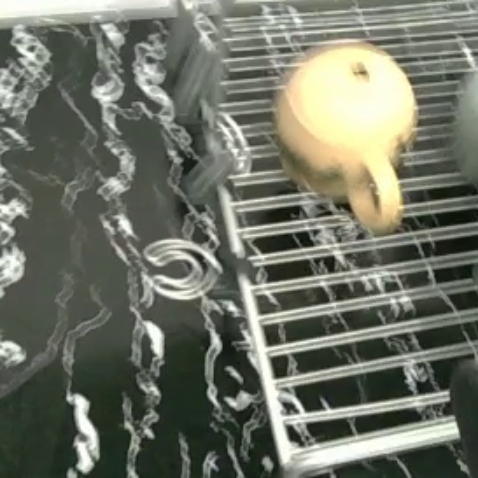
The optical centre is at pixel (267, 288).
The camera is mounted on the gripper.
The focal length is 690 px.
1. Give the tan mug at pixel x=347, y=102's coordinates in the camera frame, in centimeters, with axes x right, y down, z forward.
(5.3, -12.3, 45.1)
